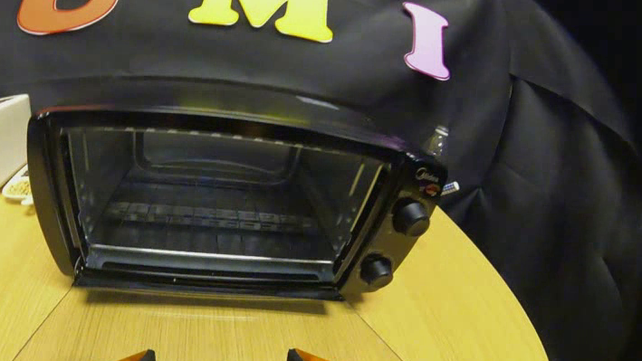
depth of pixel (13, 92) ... 36.4 cm
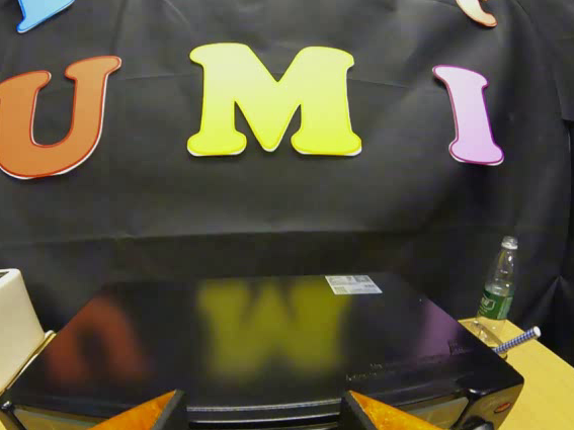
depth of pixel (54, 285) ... 52.8 cm
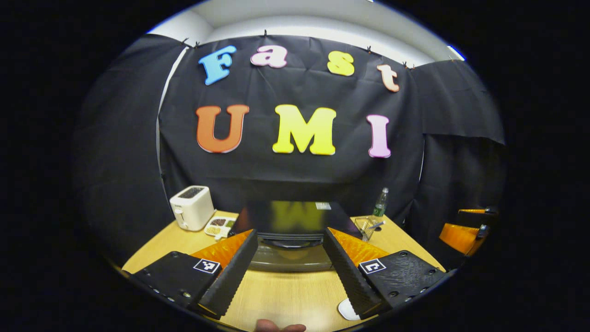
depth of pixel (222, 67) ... 62.3 cm
